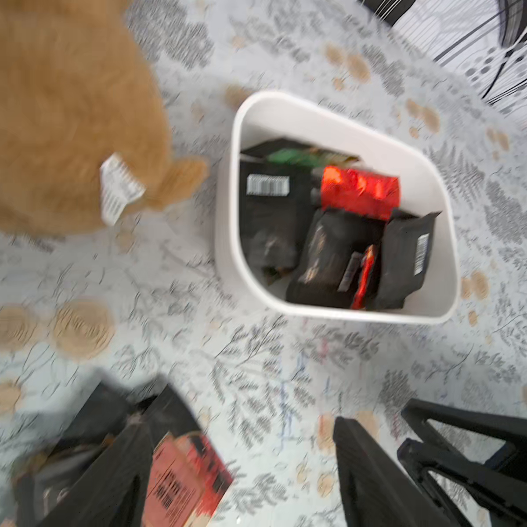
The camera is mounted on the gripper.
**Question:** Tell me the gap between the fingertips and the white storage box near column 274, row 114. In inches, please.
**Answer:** About 8.8 inches

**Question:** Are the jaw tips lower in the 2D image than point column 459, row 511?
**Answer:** No

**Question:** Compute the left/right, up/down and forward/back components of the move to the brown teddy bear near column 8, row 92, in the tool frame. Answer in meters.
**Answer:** Left by 0.080 meters; up by 0.092 meters; forward by 0.056 meters

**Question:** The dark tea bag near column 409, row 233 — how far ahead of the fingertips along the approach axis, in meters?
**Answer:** About 0.183 meters

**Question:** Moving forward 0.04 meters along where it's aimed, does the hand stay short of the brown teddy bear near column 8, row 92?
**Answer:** Yes

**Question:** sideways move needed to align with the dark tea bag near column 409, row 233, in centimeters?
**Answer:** Right by 15.3 centimeters

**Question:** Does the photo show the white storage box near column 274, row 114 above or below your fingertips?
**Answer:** Above

